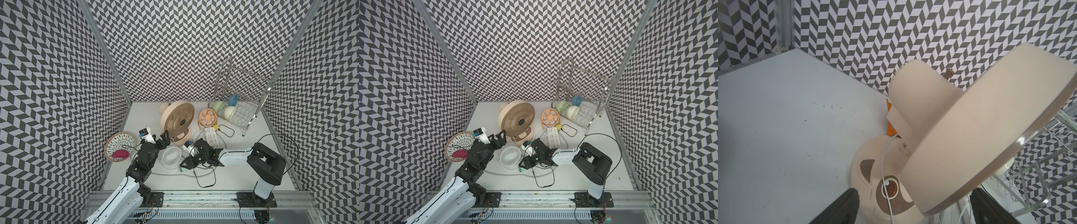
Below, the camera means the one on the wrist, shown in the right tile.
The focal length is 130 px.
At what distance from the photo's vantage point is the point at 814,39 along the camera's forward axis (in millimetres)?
468

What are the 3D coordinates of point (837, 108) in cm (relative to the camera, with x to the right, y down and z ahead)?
(-19.6, -1.4, 38.9)

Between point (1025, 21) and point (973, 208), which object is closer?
point (973, 208)

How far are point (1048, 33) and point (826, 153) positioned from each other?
830 mm

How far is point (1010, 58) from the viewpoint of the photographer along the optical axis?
0.081 metres

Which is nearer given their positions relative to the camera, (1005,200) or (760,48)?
(760,48)

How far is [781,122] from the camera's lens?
277 millimetres

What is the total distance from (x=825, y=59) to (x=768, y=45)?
0.529 feet

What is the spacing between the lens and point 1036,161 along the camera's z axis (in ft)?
1.818

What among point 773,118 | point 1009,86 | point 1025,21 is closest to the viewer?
point 1009,86

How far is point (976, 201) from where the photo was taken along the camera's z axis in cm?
8.1

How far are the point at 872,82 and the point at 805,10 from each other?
31.1 centimetres

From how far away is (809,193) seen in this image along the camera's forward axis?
22.3cm

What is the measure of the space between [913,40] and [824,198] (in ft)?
1.672

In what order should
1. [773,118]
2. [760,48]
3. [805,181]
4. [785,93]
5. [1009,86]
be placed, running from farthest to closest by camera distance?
[760,48], [785,93], [773,118], [805,181], [1009,86]

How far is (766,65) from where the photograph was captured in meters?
0.358

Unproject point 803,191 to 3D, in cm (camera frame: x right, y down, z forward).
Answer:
(-17.1, 12.8, 22.1)

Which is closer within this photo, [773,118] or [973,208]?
[973,208]

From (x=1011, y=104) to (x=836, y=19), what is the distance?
0.550 metres

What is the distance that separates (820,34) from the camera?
0.459 meters

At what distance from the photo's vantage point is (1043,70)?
76 millimetres

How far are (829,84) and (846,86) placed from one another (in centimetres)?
6.0

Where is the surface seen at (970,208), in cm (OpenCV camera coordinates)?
(21.8, 28.0, 39.2)
